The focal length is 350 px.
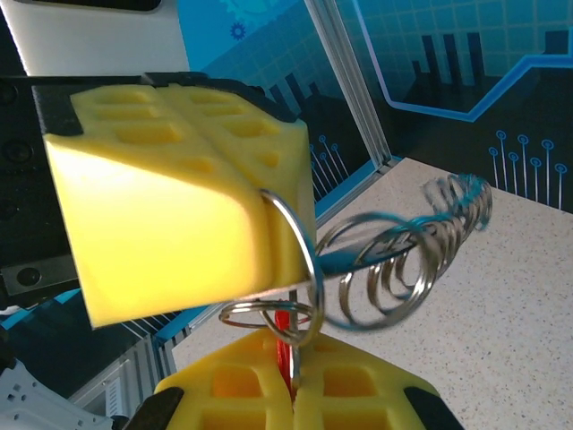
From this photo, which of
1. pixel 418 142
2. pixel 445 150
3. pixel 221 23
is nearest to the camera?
pixel 221 23

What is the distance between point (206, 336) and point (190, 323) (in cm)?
8.9

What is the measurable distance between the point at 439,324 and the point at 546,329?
13.3cm

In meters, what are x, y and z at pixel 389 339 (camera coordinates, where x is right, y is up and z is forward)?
(0.160, -0.189, 0.548)

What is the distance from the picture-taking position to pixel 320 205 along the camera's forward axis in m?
0.892

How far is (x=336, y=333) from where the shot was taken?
23.78 inches

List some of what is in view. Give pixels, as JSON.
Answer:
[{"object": "red key", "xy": [284, 325]}, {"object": "keyring", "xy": [403, 255]}]

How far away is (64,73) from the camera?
0.324 feet

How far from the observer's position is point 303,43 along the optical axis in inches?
28.61

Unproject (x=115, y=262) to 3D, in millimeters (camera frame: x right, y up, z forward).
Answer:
(-27, -7, 55)

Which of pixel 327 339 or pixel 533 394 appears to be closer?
pixel 327 339

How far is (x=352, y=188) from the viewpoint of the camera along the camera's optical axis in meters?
0.880

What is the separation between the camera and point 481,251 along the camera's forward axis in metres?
0.580

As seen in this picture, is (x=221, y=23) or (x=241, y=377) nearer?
(x=241, y=377)

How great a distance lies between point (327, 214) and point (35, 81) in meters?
0.768

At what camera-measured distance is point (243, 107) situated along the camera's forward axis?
0.084 meters

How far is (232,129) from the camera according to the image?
0.237 feet
